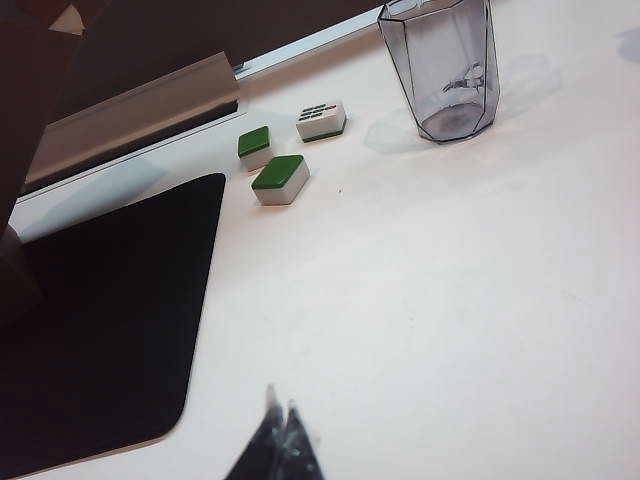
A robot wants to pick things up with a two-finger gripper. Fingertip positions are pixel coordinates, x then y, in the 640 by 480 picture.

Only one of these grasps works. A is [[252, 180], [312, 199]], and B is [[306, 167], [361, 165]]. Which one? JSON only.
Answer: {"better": "A", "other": "finger_hits_object"}

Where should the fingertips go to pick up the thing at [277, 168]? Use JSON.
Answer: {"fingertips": [[246, 208], [324, 166]]}

